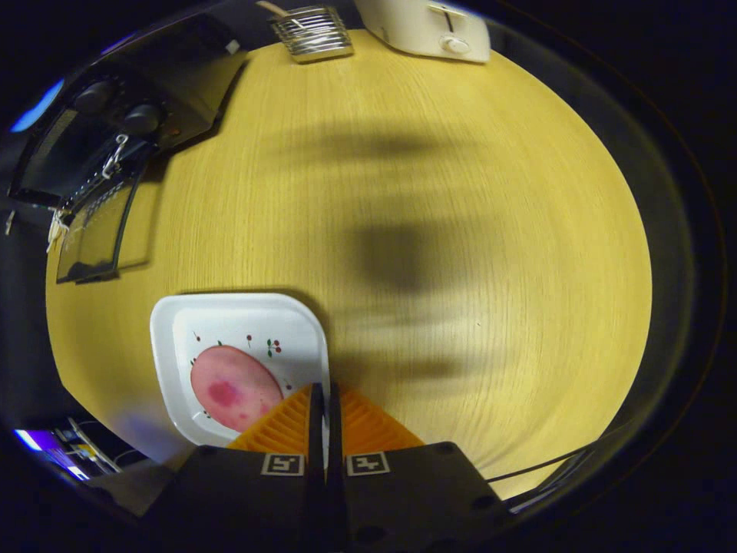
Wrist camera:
Distance of the table at (x=444, y=193) relative to the spot at (x=289, y=179), in centimetres? Round it. Spell it out.
Eleven centimetres
Give the depth of the spot at (x=438, y=385) relative to the camera. Give it in centimetres. Round it. Spell it out.
Fourteen centimetres
What's the distance to the white plate at (x=192, y=322) from the camera position, in centimetres? Round it. Spell it out.
Fifteen centimetres
Tell me the distance from the viewpoint to the table at (x=444, y=193). Give it in centimetres. Round it. Spell it out.
Fifteen centimetres
So how far away from us is the spot at (x=379, y=217) in this picture, in centimetres? Round it. Spell it out.
Fifteen centimetres
Check: the spot at (x=386, y=196) nearer than 8.6 centimetres to camera? (Y/N)
N
